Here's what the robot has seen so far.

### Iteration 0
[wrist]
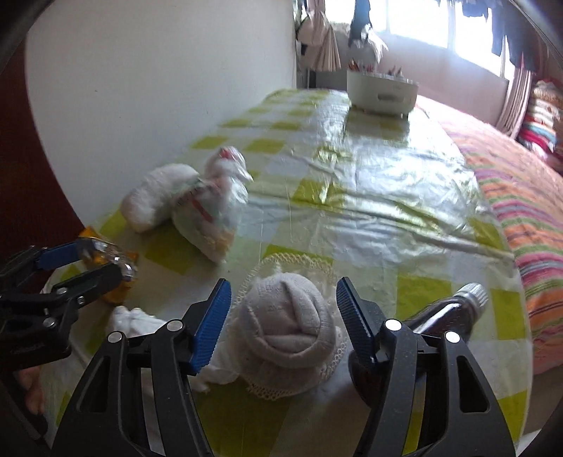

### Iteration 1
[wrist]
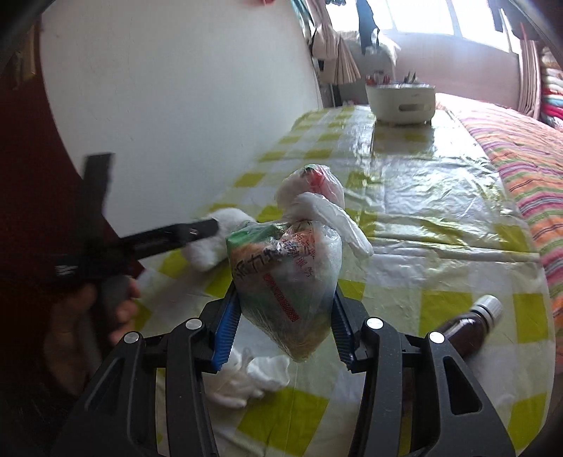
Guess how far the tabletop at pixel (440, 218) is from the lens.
About 230 millimetres.
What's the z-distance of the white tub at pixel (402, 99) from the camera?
The depth is 430 millimetres.
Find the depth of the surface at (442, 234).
211 millimetres from the camera.
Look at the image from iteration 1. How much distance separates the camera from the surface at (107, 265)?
It's roughly 120 millimetres from the lens.
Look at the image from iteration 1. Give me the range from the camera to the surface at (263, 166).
Roughly 481 millimetres.
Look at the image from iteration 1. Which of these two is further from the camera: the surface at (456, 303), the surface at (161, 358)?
The surface at (456, 303), by depth.
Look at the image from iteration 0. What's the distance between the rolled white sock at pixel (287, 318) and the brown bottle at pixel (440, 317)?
Close to 90 millimetres.
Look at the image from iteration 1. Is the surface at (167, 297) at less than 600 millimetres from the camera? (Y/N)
Y.
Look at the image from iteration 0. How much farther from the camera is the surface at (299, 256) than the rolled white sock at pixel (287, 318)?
Something like 76 millimetres.
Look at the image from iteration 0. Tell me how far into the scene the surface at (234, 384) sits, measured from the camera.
I'd estimate 107 millimetres.
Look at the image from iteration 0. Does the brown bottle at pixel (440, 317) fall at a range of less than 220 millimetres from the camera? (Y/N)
Y.
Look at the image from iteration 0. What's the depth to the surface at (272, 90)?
1006 millimetres or so.
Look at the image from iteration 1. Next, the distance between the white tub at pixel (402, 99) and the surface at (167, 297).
The distance is about 664 millimetres.
